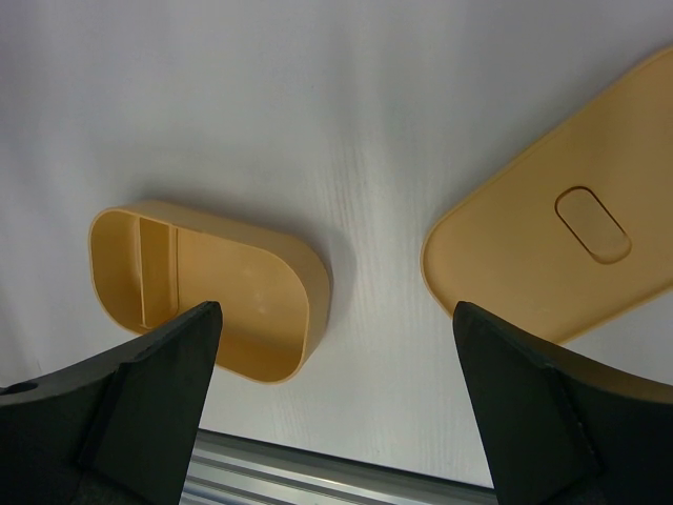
- The surface at 611,178 is how far from the camera, in centimeters? Just the number.
= 20.7
- what is distance of the surface at 224,225 to the camera
I need it in centimeters. Just the number.
= 28.9
- Does the camera see the surface at 341,432 at a greater distance than the surface at 366,180? True or false?
= True.
- Is the surface at 149,337 set back farther from the camera than the surface at 272,266? True or false?
= False.
- Is the surface at 488,40 more than 9cm from where the picture was taken? True or false?
= True.
- Estimate how far the surface at 272,266 lies from the surface at 341,432 in the physical scene. I need it in centimeters. Just the number.
= 14.7
